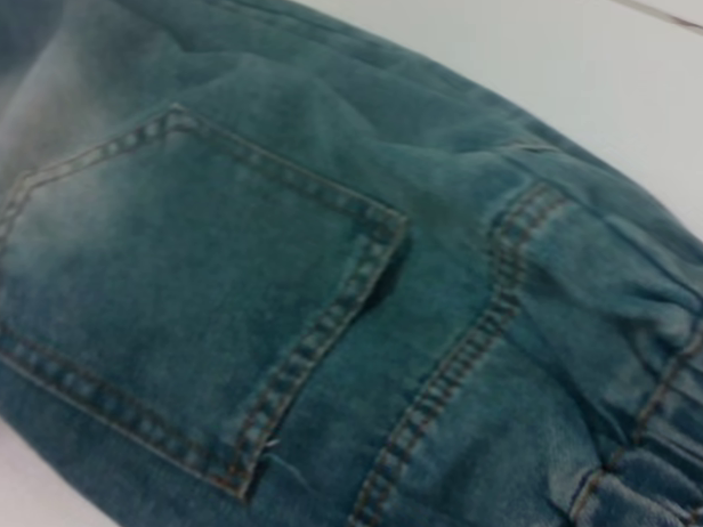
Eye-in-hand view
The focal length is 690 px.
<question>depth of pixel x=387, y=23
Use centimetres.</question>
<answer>Maybe 33 centimetres.</answer>
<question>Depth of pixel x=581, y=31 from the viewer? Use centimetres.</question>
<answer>Depth: 31 centimetres.</answer>
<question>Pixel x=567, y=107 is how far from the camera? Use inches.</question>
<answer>The camera is 12 inches from pixel x=567, y=107.</answer>
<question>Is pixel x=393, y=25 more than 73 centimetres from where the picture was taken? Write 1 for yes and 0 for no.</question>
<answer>0</answer>
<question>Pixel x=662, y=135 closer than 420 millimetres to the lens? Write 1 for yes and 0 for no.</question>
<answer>1</answer>
